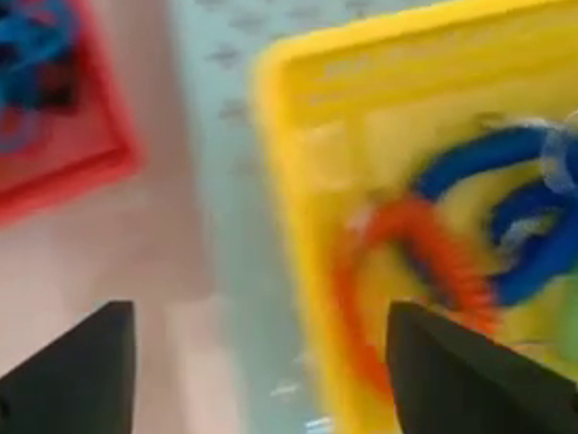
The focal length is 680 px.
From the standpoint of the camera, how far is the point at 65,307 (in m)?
0.316

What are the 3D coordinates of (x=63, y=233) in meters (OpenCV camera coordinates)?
(-0.108, 0.008, 0.314)

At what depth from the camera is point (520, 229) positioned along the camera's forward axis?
199 mm

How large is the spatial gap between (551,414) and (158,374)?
27.4cm

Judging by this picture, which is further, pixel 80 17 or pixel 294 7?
pixel 80 17

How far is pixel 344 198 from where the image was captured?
0.618 ft

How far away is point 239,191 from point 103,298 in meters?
0.154

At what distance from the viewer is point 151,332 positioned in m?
0.323

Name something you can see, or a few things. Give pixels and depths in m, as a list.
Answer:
- yellow basket (568, 221): 0.194 m

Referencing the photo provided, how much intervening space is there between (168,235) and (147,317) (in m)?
0.041

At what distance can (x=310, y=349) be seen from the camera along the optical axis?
0.645 feet

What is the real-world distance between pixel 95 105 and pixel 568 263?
0.213m

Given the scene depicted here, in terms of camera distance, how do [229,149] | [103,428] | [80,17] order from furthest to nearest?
[80,17] > [229,149] > [103,428]

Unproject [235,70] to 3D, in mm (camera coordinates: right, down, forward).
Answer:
(-16, -41, 191)

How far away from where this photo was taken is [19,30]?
275 mm

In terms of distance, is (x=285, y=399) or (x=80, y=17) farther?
(x=80, y=17)

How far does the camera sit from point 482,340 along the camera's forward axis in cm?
9.3

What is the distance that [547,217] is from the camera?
197 millimetres
